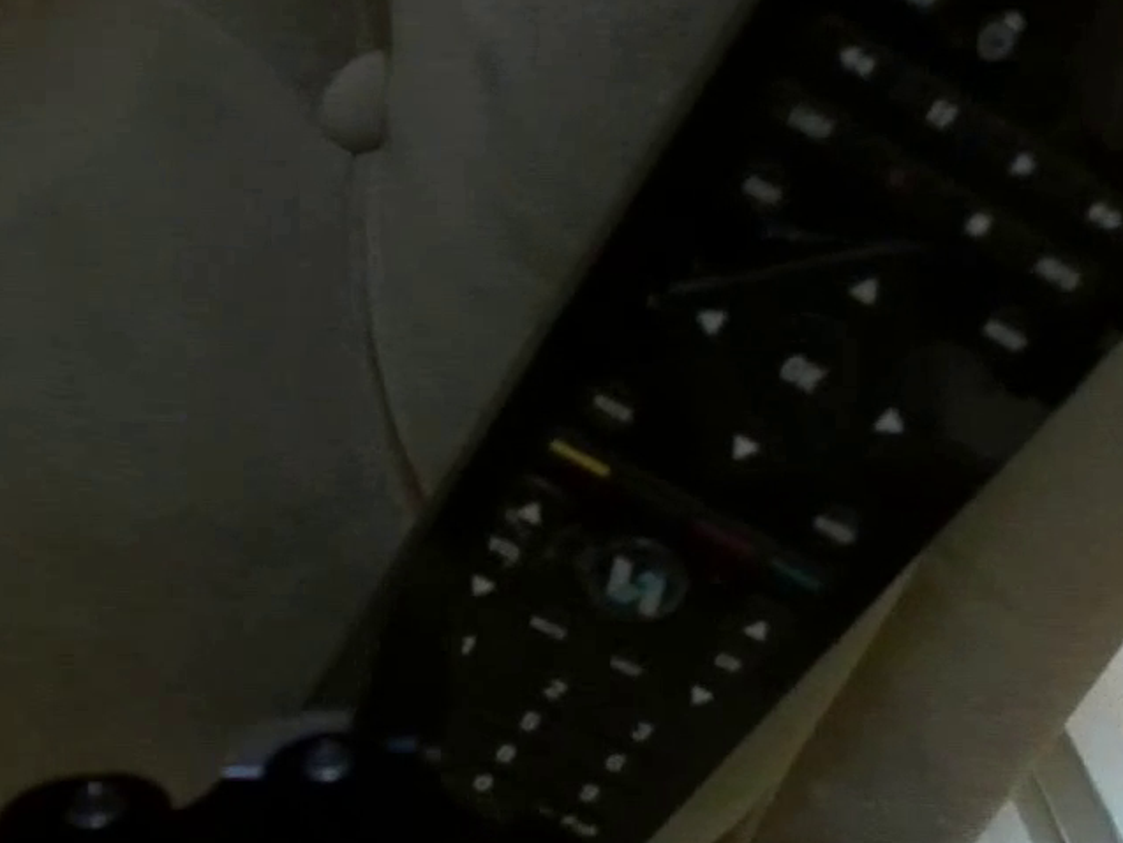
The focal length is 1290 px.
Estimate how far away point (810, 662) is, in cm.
17.6
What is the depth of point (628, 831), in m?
0.20
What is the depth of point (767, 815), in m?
0.29
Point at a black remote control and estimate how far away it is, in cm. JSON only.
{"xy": [972, 150], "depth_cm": 13.6}
